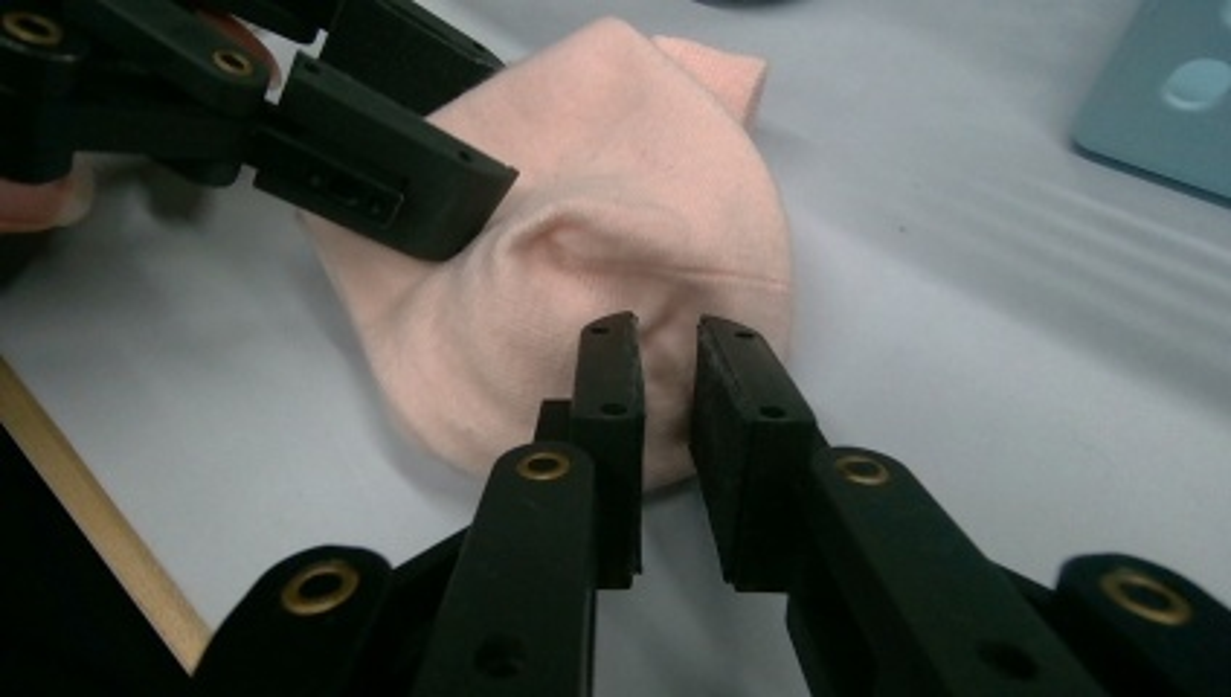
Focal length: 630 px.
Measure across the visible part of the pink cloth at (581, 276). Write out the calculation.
Real size ~ 7.3 cm
Edge pixels: (376, 374), (772, 187)
Size in pixels = sqrt((772 - 376)**2 + (374 - 187)**2) = 438 px
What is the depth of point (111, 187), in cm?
16.5
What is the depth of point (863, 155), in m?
0.143
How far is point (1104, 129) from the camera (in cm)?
12.9
